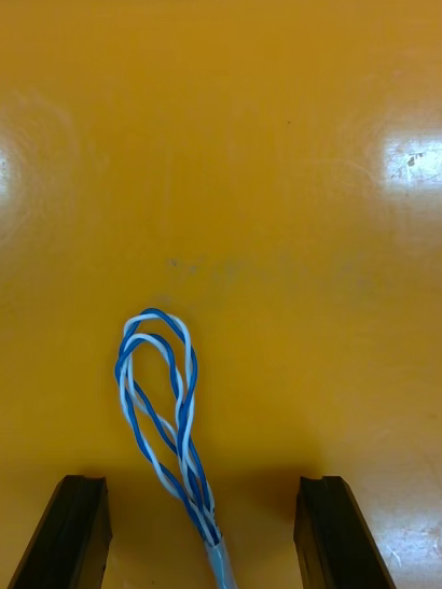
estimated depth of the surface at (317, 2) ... 9 centimetres
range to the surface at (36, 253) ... 9 centimetres
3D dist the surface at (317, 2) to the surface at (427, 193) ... 5 centimetres
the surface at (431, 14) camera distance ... 9 centimetres
